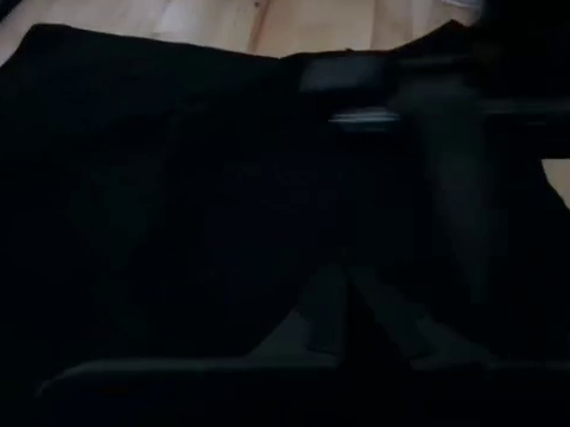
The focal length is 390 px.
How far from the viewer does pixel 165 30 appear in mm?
504

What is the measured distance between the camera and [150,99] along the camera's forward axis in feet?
1.401

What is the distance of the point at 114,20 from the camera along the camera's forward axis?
538 millimetres

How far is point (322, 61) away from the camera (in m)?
0.147

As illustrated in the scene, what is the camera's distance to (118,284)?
1.005 feet

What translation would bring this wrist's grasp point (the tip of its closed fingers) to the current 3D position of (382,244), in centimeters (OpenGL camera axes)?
(5.3, -0.4, -17.6)

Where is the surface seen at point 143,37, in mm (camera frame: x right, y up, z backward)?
(-177, 221, -499)

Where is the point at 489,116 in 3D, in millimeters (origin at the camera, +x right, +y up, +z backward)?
(66, 31, -119)

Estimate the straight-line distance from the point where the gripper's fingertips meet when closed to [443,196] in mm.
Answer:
41

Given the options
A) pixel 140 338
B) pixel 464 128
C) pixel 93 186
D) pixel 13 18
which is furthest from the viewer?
pixel 13 18

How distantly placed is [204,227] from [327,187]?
0.105 metres

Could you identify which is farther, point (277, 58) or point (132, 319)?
point (277, 58)

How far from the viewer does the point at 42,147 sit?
1.352ft

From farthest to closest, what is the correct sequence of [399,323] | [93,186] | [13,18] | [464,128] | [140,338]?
[13,18] > [93,186] > [140,338] > [464,128] > [399,323]

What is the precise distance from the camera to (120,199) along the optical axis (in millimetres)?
353

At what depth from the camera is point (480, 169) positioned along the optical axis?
0.116m

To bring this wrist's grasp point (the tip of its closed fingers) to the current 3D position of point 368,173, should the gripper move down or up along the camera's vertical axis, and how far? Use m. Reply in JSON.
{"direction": "up", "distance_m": 0.054}

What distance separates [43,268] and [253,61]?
11.31 inches

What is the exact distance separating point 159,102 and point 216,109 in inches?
2.68

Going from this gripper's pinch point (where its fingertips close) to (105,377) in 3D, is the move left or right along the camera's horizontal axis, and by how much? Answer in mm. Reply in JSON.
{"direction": "left", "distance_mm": 37}

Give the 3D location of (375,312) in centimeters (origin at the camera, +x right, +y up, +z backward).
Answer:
(1.9, -2.0, -7.7)

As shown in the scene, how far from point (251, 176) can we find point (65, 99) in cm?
25.8

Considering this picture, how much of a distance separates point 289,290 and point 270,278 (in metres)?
0.018

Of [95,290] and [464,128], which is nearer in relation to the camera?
[464,128]

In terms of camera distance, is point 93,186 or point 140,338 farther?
point 93,186

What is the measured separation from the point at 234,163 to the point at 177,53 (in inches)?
7.82

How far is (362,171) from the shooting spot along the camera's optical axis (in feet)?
1.062
